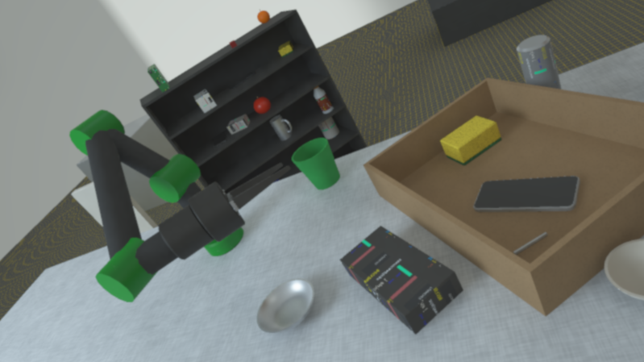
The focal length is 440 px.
- true distance the cup at pixel column 317, row 164 to the spot at column 242, row 229: 22.5 centimeters
- the cup at pixel column 317, row 164 observed depth: 91.2 centimeters
- camera depth of the sponge at pixel column 471, row 140: 75.6 centimeters
